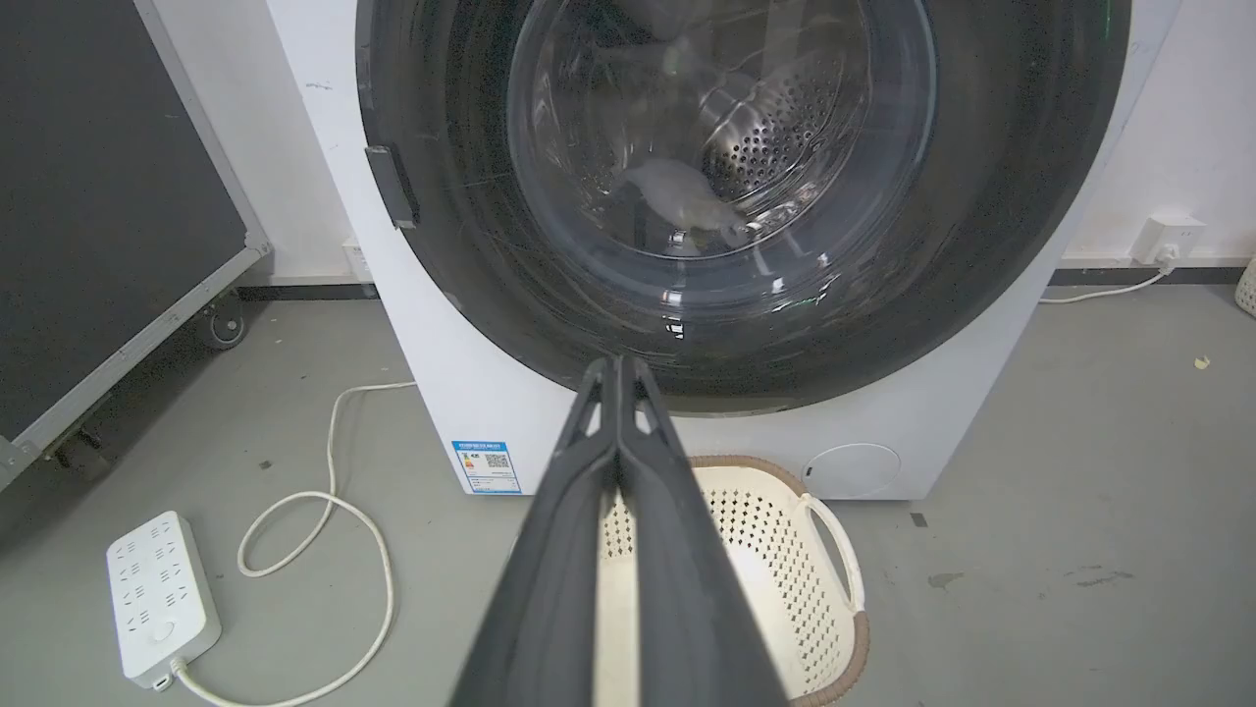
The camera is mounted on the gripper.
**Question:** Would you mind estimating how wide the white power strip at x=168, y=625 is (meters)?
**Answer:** 0.115 m

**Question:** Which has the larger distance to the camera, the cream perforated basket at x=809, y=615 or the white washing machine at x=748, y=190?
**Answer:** the cream perforated basket

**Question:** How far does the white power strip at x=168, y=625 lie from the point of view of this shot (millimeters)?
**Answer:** 544 mm

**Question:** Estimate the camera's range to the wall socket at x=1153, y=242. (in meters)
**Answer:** 0.915 m

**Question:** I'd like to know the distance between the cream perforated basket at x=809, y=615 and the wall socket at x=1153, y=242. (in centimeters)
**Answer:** 110.8 cm

